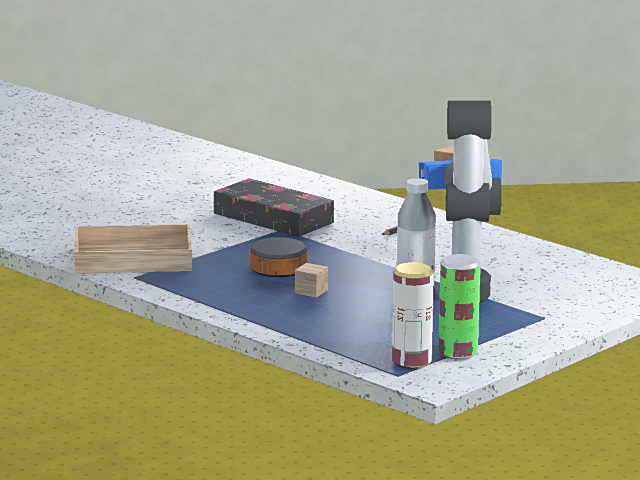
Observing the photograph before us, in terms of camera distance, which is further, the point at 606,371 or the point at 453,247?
the point at 606,371

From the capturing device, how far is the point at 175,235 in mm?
3843

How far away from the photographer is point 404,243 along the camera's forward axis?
363.7 centimetres

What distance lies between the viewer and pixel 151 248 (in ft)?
12.55

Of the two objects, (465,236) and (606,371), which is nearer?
(465,236)

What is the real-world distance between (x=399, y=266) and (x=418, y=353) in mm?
118

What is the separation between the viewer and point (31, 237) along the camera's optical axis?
3.88 meters

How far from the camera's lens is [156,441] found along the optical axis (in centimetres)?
523.3

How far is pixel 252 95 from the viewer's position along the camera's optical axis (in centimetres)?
667.8

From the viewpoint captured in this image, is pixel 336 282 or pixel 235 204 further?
pixel 235 204

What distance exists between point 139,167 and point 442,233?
58.3 centimetres

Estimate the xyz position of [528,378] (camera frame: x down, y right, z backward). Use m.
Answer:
(0.185, 0.279, -3.418)

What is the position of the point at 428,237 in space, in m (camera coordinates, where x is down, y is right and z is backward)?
(-0.004, 0.154, -3.633)

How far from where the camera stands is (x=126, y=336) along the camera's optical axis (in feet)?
18.97

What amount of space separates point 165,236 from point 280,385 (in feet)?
5.62

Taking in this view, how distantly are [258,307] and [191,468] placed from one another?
1.56 m

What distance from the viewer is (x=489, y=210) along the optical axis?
3.58m
